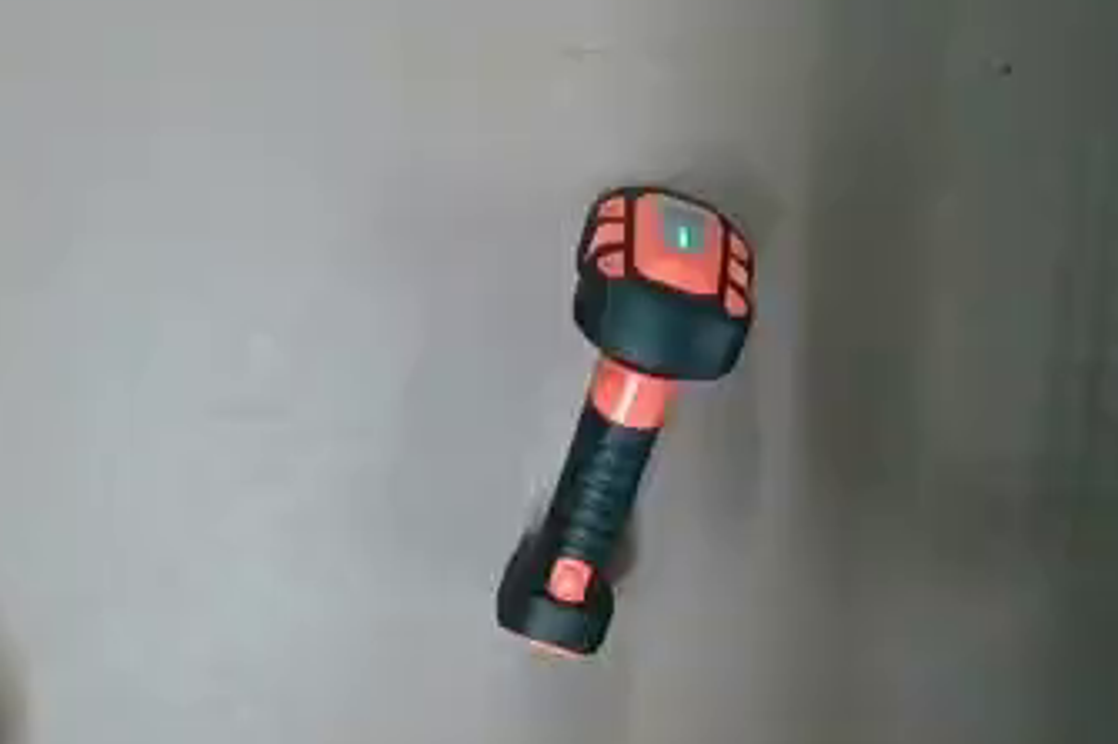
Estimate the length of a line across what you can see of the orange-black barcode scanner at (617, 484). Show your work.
True size ≈ 19.6 cm
Opposite edges: (579, 653), (684, 198)
Size in pixels = √((684 - 579)² + (653 - 198)²) = 467 px
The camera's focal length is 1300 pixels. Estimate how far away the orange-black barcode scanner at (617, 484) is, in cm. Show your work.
Distance from the camera = focal length · true size / size in pixels = 1300 · 19.6 / 467 = 54.6 cm
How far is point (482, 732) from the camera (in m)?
0.628
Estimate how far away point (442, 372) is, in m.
0.592
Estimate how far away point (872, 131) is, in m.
0.559
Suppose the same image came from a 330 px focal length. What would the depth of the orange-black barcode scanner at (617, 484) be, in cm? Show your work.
Distance from the camera = focal length · true size / size in pixels = 330 · 19.6 / 467 = 13.9 cm
